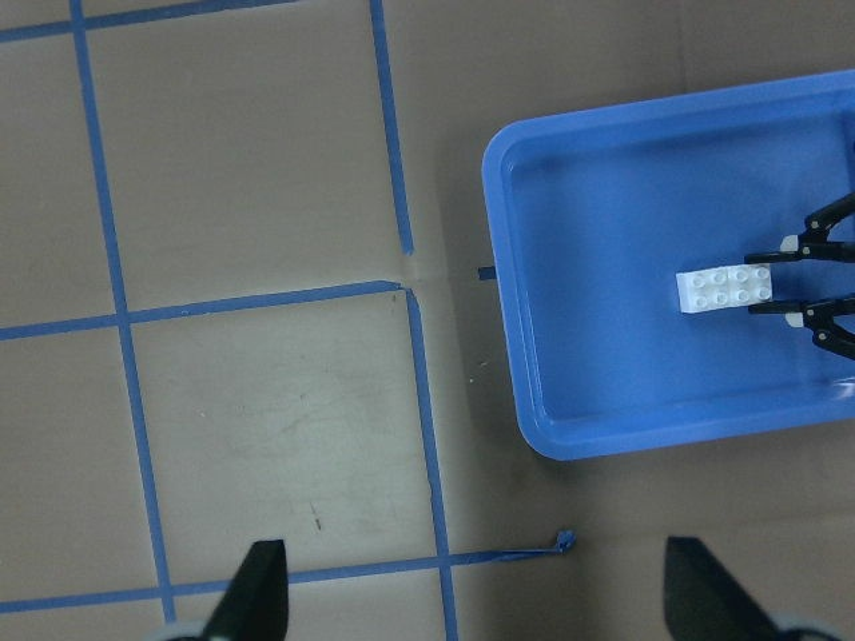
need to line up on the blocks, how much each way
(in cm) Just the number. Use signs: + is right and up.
(21.4, 5.1)
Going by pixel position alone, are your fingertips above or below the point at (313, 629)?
above
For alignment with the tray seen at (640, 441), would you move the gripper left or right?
right
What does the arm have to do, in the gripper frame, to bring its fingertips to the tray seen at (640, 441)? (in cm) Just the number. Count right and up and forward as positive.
(15.2, -7.0, 31.9)
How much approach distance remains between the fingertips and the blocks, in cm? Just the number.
33.0
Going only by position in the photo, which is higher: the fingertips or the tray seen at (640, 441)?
the tray seen at (640, 441)
